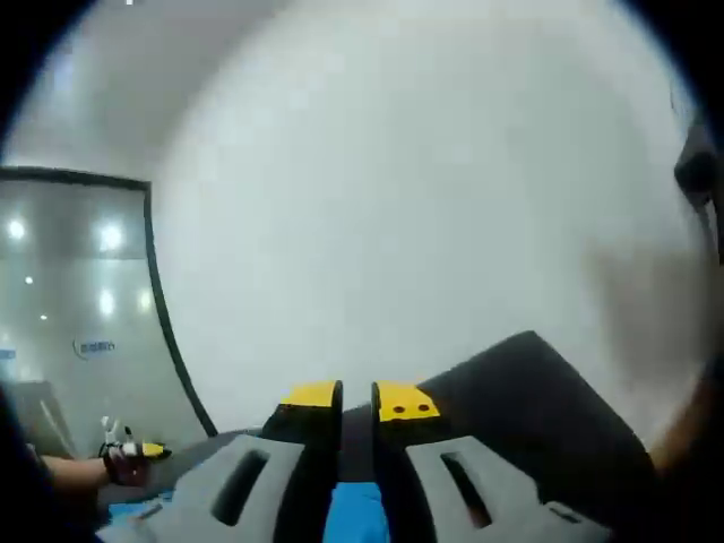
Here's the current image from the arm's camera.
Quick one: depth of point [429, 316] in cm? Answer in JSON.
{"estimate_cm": 44.6}

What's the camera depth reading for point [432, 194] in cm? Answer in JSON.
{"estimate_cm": 43.5}

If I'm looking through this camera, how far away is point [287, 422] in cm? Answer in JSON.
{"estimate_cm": 7.1}

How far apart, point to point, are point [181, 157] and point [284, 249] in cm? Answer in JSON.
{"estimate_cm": 91.5}

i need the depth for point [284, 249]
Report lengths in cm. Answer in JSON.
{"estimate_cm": 57.3}

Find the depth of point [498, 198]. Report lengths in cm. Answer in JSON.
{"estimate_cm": 38.5}

